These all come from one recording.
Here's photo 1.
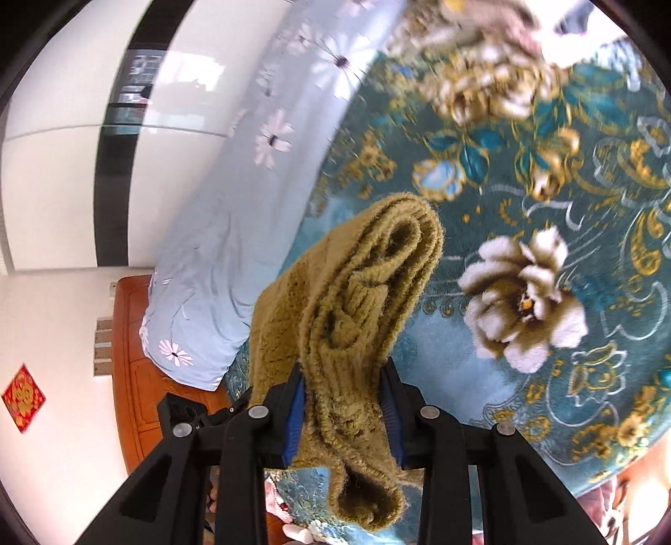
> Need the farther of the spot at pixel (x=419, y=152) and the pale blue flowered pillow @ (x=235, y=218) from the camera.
pale blue flowered pillow @ (x=235, y=218)
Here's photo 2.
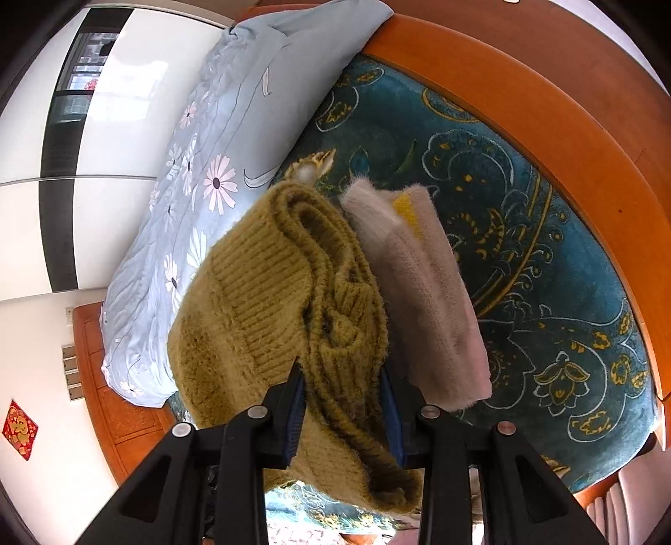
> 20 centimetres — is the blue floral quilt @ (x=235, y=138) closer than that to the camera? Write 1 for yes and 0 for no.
0
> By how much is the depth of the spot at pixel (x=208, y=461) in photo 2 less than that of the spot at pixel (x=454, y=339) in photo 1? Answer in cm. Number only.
24.0
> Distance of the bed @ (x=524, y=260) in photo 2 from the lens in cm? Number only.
22.6
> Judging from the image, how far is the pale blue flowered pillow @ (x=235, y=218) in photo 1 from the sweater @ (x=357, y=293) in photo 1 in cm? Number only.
73.4
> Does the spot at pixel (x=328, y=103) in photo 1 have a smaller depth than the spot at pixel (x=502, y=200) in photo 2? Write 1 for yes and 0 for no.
0
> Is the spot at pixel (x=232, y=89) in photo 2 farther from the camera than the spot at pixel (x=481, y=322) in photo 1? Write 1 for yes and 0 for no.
1
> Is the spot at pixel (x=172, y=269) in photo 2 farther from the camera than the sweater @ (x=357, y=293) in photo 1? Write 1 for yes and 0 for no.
1
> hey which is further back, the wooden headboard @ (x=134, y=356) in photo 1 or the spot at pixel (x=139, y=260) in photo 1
spot at pixel (x=139, y=260) in photo 1
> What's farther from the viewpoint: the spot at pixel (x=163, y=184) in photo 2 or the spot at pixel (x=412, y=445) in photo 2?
spot at pixel (x=163, y=184) in photo 2
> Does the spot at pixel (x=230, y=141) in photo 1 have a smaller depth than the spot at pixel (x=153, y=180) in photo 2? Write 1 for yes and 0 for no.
1
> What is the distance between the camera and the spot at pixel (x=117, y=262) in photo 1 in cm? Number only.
129.1
